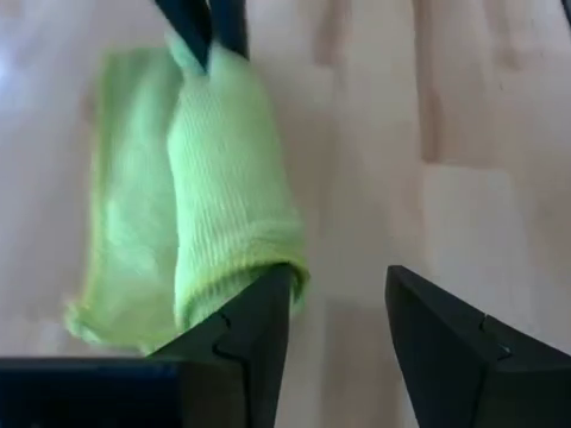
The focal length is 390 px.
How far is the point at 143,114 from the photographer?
18.3cm

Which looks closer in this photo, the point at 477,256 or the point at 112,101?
the point at 477,256

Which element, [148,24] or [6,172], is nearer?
[6,172]

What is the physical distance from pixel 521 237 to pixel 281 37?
0.526ft

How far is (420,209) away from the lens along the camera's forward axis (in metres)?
0.165

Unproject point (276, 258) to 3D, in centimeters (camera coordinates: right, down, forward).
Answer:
(-0.2, 1.3, 11.0)

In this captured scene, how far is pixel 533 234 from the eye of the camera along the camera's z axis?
6.28 inches

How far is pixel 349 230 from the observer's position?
160 millimetres

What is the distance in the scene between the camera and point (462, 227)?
16.1 centimetres

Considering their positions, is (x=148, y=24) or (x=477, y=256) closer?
(x=477, y=256)

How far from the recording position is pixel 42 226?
161mm

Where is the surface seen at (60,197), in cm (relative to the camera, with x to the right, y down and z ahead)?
(-9.4, -0.7, 16.7)

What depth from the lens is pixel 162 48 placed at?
0.203m

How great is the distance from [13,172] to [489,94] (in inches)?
9.10

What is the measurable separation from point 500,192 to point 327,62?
4.34 inches

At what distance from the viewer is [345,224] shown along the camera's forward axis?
16.2 cm

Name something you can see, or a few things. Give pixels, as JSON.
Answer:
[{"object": "towel", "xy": [224, 189]}]

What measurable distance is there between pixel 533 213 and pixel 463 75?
8.6 centimetres
